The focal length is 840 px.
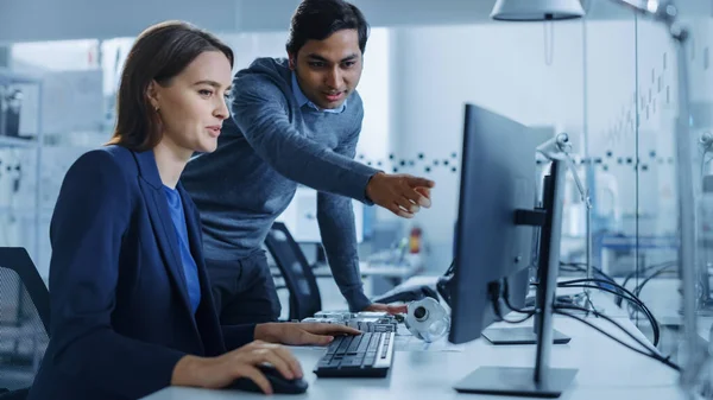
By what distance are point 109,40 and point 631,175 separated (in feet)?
12.5

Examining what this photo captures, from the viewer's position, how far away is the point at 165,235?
1.44 metres

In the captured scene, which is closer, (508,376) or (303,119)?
(508,376)

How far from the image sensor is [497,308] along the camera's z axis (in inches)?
49.7

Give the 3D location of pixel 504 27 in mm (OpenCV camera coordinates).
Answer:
(1181, -1375, 6707)

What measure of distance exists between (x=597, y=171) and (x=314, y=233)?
5.91ft

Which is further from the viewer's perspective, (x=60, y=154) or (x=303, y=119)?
(x=60, y=154)

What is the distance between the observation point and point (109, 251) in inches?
50.6

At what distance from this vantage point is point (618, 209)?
422cm

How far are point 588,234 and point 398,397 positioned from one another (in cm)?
143

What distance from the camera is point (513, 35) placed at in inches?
263

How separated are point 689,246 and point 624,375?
1.11 feet

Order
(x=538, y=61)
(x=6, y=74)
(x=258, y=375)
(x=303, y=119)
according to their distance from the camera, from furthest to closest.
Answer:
(x=538, y=61) → (x=6, y=74) → (x=303, y=119) → (x=258, y=375)

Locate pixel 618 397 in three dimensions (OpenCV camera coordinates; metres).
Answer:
(0.37, 0.28, 1.20)

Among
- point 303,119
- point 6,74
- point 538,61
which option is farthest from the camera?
point 538,61

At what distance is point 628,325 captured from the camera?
201 centimetres

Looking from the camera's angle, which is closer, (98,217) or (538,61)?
(98,217)

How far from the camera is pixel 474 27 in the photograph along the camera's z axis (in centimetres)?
682

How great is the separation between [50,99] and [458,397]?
17.2 ft

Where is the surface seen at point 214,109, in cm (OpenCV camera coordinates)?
(-27, -17, 161)

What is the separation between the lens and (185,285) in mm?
1470

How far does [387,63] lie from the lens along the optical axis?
6.57 m

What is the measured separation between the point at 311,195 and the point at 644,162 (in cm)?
254
